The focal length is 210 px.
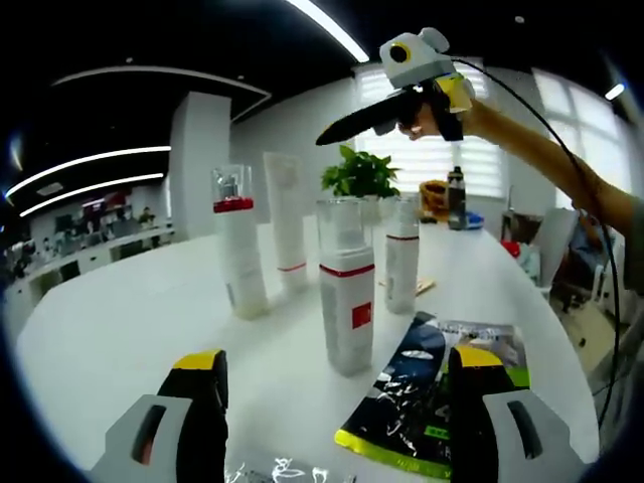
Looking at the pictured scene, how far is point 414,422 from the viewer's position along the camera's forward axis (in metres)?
0.089

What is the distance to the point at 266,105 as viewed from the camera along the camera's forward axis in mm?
2802

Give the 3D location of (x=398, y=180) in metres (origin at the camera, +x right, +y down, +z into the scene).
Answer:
(0.741, -0.831, 2.207)

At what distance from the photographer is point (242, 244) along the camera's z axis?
19.9 cm

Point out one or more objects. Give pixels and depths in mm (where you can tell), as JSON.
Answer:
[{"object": "slim white bottle", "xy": [404, 257], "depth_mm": 200}, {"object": "red-collared bottle", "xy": [237, 247], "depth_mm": 197}, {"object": "potted plant", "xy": [360, 172], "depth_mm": 880}, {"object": "red-banded bottle", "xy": [347, 292], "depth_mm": 120}, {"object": "white table", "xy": [121, 332]}, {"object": "white tube", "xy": [285, 226], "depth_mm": 263}]

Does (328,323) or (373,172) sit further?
(373,172)

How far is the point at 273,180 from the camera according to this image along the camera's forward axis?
0.244 m

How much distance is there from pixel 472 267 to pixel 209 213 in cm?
276.1

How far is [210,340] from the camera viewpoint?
17.6cm

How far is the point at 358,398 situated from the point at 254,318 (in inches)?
5.85

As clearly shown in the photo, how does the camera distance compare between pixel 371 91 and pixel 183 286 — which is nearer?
pixel 183 286

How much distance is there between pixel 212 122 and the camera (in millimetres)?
2108

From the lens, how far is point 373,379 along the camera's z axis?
0.134m

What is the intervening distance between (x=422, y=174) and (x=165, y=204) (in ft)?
19.021

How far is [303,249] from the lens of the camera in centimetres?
29.1

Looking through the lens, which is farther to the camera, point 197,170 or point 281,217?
point 197,170

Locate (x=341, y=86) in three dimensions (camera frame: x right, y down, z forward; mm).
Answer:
(118, -2214, 2154)

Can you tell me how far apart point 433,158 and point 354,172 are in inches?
63.59
